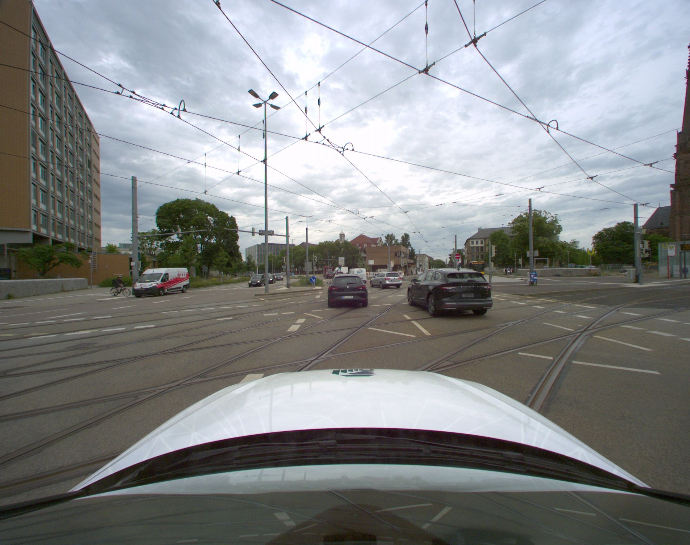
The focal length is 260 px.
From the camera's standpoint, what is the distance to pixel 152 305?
1363cm

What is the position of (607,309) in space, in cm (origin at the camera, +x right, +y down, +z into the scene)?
(931, 136, 932)

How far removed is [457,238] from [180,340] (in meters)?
43.2

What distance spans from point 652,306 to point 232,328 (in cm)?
1466

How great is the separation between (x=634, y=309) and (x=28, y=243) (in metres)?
58.1

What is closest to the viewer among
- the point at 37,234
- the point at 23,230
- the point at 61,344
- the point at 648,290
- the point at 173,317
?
the point at 61,344

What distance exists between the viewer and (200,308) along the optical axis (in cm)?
1159

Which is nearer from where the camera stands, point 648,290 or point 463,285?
point 463,285

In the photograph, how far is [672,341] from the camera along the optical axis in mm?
5158

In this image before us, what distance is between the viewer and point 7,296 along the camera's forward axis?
19314 millimetres

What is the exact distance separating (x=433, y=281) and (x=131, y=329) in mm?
9360

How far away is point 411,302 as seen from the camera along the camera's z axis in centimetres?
1121

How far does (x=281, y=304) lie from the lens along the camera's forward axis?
483 inches

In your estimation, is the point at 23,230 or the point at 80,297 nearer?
the point at 80,297

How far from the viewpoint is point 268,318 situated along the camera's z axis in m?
8.63

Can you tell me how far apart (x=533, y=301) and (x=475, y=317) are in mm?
5788

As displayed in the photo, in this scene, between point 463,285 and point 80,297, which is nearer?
point 463,285

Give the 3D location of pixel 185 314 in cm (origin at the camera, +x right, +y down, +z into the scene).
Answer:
(-636, 166, 998)

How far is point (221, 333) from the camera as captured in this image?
21.9 ft

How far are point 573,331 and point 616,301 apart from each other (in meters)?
8.05

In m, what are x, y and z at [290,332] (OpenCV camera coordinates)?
(-1.57, 1.58, 6.76)

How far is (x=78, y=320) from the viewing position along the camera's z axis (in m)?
9.07

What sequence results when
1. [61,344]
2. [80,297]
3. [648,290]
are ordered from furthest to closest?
[80,297]
[648,290]
[61,344]
